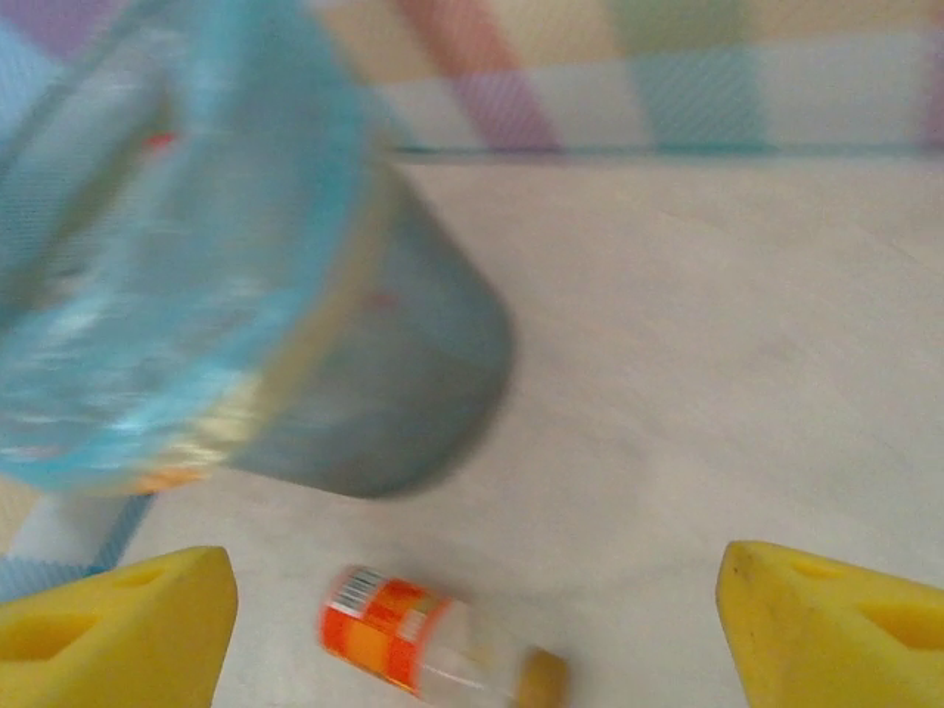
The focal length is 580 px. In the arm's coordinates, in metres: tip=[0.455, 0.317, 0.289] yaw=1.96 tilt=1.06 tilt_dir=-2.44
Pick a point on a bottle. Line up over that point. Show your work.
Bottle: pixel (428, 642)
Spot straight below the gripper: (722, 649)
Offset right in the image ≈ -0.149 m
Offset up in the image ≈ 0.006 m
Image right, in the arm's axes = (cos(yaw), sin(yaw)) = (cos(1.96), sin(1.96)) = (-0.379, 0.925)
Image up, in the arm's axes = (-sin(yaw), cos(yaw)) = (-0.925, -0.379)
Move = offset right × image right + offset up × image up = -0.149 × (-0.379, 0.925) + 0.006 × (-0.925, -0.379) = (0.051, -0.140) m
Goal = tip + move = (0.455, 0.317) + (0.051, -0.140) = (0.506, 0.177) m
Length of the move = √(0.051² + (-0.140)²) = 0.149 m
Lined up to begin with (within 0.02 m)? 0.149 ≥ 0.02, so no
